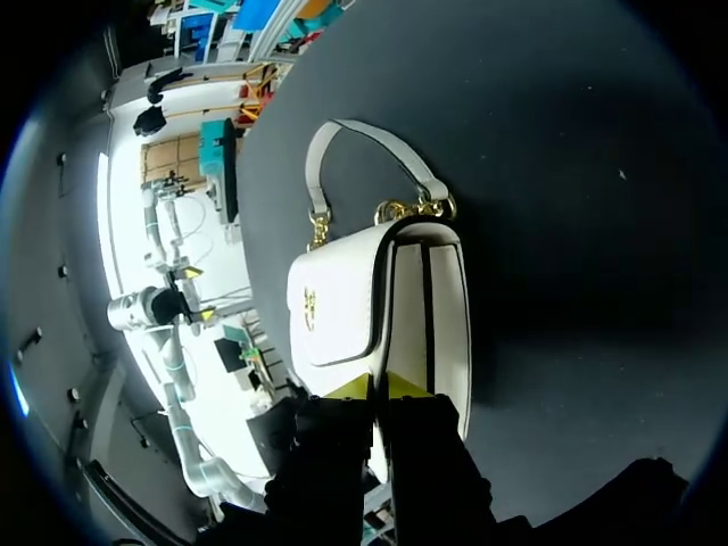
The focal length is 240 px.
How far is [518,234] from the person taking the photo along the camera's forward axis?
10.9 cm

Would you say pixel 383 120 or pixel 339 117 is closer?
pixel 383 120

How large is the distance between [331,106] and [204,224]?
309.4 centimetres

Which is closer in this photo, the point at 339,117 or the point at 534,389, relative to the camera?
the point at 534,389

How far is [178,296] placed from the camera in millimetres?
413

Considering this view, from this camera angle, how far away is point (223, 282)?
2709mm

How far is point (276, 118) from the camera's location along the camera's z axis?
32.7 cm

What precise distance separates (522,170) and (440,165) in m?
0.054

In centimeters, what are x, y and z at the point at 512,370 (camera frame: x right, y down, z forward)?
(8.6, 5.6, 12.7)

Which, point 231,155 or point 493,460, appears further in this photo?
point 231,155

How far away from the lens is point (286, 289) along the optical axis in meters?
0.460

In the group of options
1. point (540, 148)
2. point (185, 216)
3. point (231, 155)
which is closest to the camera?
point (540, 148)

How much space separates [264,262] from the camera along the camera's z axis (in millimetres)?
562

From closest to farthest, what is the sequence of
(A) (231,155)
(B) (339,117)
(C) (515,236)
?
(C) (515,236)
(B) (339,117)
(A) (231,155)

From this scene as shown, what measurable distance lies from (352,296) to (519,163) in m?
0.111

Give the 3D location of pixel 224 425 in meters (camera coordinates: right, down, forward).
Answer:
(-2.622, 2.479, 2.976)

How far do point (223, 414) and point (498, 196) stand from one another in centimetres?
450.7

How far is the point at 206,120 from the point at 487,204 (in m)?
3.641

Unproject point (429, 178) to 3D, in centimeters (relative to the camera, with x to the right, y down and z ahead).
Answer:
(3.2, -6.3, 13.3)

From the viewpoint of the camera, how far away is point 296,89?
0.834 ft

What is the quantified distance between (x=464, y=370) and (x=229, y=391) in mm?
4178

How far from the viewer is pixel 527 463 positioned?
12.0 centimetres

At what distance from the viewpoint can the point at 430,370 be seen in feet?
0.395
